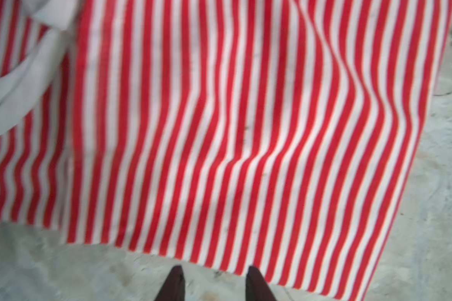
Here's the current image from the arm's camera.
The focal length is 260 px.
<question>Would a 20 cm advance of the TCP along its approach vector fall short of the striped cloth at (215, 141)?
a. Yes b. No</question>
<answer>b</answer>
